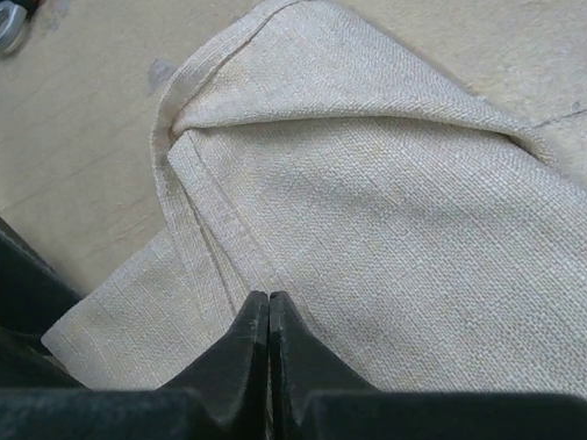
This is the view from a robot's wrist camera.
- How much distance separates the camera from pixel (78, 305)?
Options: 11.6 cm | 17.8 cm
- 17.8 cm
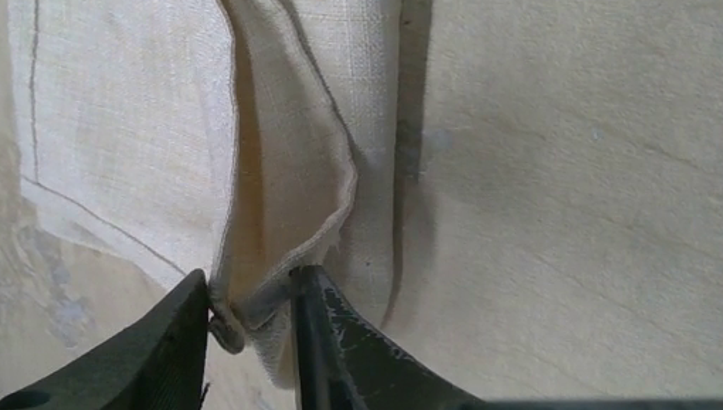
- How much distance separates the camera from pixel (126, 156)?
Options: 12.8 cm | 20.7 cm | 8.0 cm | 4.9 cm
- 20.7 cm
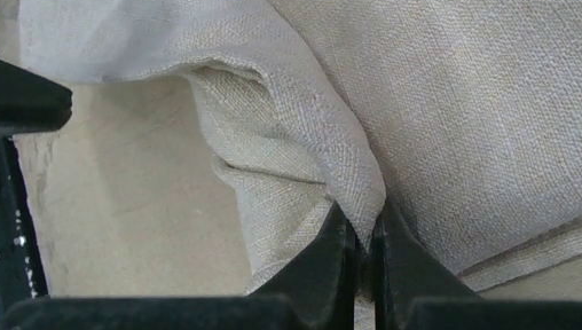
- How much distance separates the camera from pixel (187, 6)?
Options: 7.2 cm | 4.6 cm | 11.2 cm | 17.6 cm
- 17.6 cm
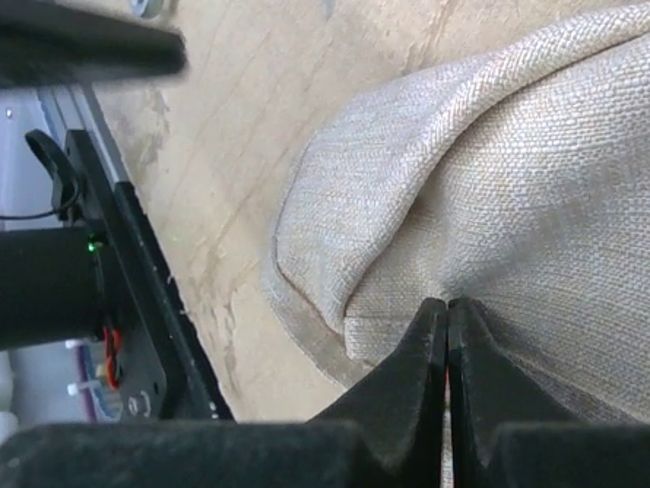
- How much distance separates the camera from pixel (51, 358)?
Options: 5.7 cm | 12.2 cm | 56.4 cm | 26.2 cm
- 56.4 cm
